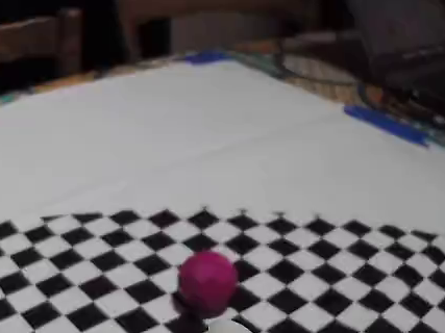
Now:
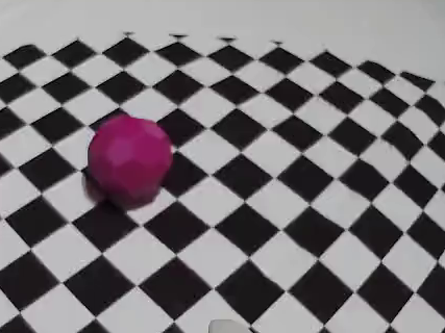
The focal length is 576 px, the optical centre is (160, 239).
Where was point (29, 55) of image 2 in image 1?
[130, 217]
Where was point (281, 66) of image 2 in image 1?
[320, 230]
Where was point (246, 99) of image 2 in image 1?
[292, 252]
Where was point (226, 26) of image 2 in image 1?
[279, 204]
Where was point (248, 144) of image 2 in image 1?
[292, 281]
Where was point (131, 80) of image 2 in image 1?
[207, 239]
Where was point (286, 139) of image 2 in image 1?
[319, 278]
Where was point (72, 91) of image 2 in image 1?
[163, 243]
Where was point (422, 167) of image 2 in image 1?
[422, 292]
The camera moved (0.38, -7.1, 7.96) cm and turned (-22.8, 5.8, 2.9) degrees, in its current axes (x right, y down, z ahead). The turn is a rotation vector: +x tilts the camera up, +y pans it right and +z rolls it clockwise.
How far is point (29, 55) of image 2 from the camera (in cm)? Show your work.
Match in image 1: (130, 217)
Lens distortion: too large to triangulate
Depth by eye ~ 29.3 cm
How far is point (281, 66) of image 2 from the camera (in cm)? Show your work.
Match in image 1: (320, 230)
Lens distortion: too large to triangulate
Depth by eye ~ 28.8 cm
